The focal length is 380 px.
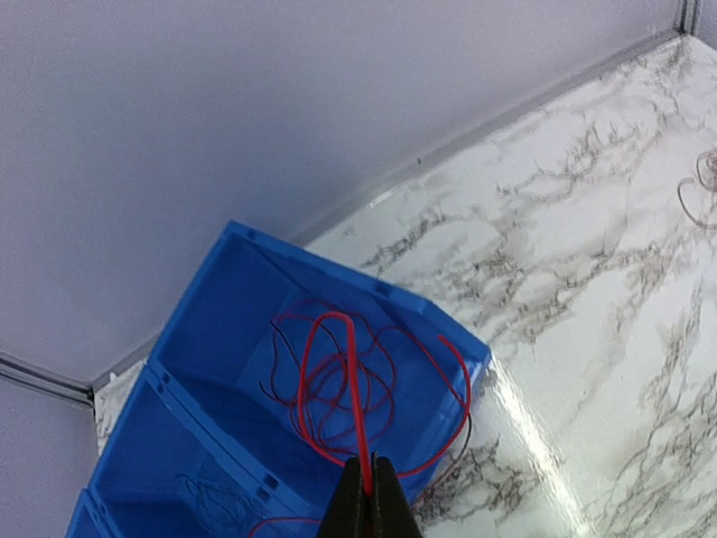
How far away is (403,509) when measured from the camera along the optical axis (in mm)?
66

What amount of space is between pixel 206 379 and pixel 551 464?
0.313m

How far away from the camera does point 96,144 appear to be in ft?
0.866

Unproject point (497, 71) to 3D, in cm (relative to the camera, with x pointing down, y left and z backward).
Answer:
(-23.5, -15.1, -37.1)

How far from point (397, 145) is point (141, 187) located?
276 mm

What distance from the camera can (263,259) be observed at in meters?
0.351

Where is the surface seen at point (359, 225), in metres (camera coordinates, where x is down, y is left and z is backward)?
(-0.056, 0.007, -0.414)

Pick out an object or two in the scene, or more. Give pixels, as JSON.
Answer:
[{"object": "red cable", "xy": [353, 381]}]

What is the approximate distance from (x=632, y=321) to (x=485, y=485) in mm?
180

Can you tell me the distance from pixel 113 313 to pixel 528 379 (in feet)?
1.595

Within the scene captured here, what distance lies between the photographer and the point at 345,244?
0.409 m

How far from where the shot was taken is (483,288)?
0.328 meters

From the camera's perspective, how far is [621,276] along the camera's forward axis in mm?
280

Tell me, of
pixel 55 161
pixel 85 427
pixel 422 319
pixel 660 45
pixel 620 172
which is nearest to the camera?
pixel 422 319

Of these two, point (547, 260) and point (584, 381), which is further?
point (547, 260)

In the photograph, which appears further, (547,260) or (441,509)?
(547,260)

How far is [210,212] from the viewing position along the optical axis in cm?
37.7

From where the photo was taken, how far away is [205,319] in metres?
0.323
